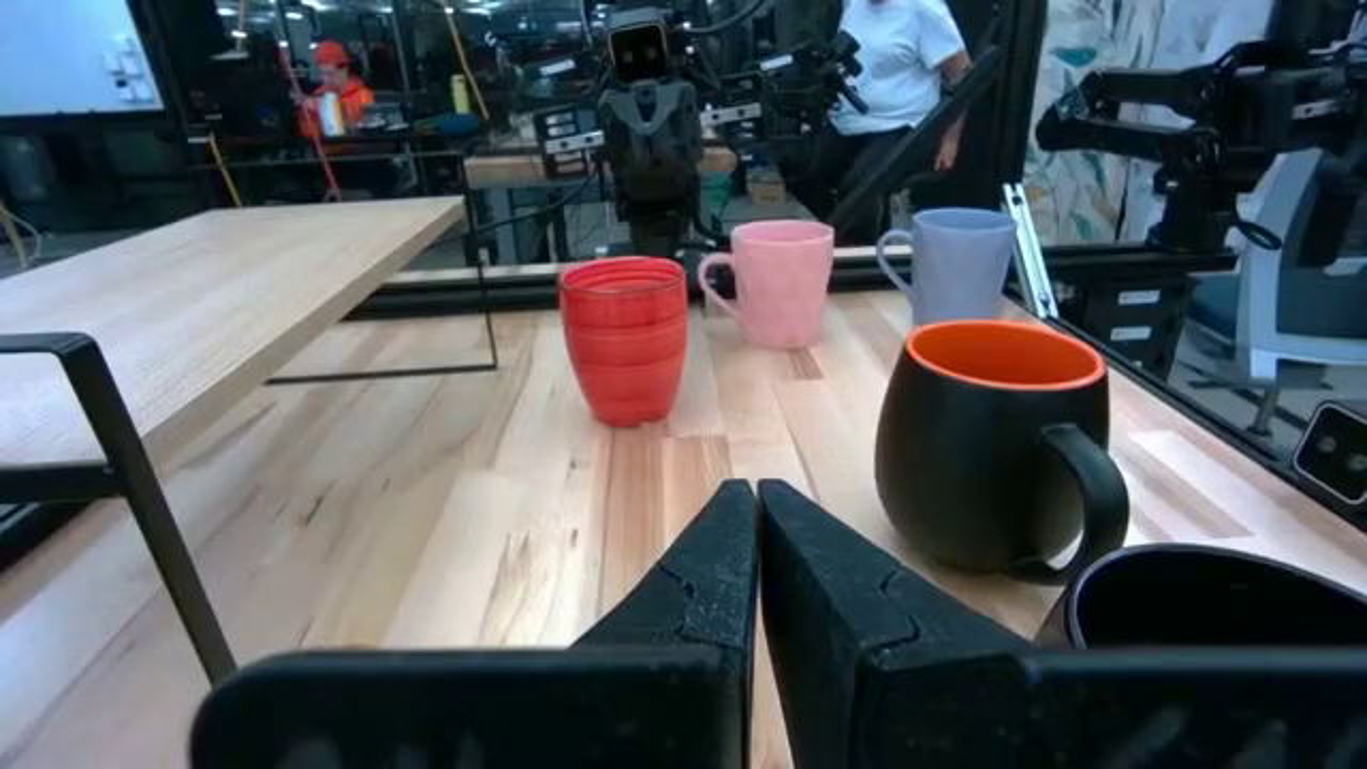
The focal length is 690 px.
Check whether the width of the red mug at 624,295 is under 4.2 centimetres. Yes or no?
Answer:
no
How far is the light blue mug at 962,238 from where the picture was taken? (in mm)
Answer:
Looks like 580 millimetres.
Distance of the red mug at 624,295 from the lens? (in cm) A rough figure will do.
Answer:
I'd estimate 43 centimetres.
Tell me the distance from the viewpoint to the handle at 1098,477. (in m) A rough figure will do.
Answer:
It's 0.26 metres away.
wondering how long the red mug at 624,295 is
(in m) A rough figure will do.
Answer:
Around 0.12 metres long.
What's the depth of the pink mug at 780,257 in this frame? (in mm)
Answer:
I'd estimate 564 millimetres.
